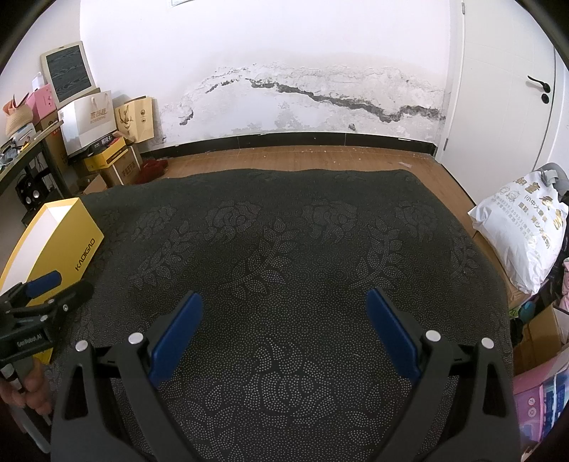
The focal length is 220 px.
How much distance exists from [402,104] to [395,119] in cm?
14.0

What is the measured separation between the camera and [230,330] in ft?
0.732

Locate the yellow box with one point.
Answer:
(53, 245)

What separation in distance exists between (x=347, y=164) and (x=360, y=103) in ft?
1.606

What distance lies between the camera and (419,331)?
0.070 metres

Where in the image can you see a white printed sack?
(523,227)

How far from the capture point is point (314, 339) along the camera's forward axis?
21.4 centimetres

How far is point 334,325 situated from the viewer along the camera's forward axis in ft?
0.732

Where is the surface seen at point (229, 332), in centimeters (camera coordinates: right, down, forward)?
(-6.4, 11.3, 22.1)

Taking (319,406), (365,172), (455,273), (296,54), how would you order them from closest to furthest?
(319,406) < (455,273) < (365,172) < (296,54)

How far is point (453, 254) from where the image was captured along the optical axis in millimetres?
274

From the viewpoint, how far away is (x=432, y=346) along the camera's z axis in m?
0.059

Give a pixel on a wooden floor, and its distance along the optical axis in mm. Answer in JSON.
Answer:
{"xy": [302, 156], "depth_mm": 1395}

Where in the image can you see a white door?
(509,89)

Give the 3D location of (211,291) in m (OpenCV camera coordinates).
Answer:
(-0.096, 0.075, 0.258)

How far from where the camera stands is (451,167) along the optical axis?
124.6 centimetres

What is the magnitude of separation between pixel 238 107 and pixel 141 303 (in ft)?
4.770

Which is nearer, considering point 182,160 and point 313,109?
point 313,109

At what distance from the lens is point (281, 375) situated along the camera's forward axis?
0.187m

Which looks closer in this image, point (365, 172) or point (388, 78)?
point (365, 172)

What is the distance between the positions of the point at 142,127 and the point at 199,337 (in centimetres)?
163.5
